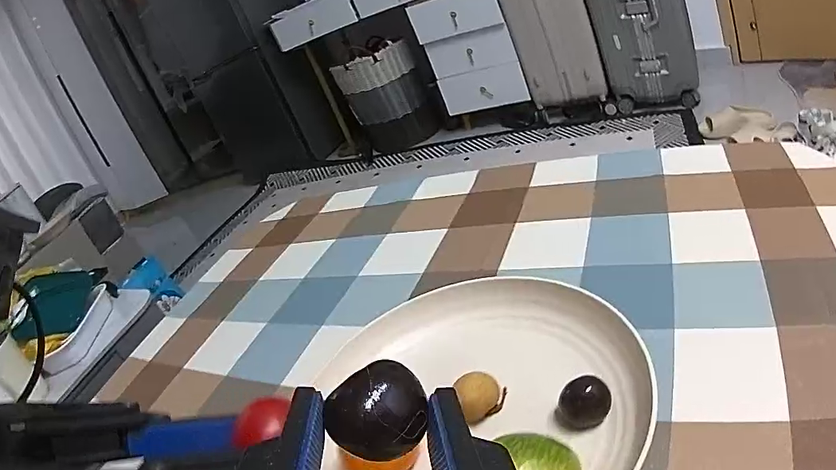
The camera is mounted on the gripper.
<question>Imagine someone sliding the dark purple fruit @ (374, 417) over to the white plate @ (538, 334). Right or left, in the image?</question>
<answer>right</answer>
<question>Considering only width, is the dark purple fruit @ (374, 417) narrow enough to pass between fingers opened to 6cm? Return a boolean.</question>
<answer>true</answer>
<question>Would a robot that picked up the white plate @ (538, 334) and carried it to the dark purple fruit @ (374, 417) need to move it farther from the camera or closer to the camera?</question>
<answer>closer</answer>
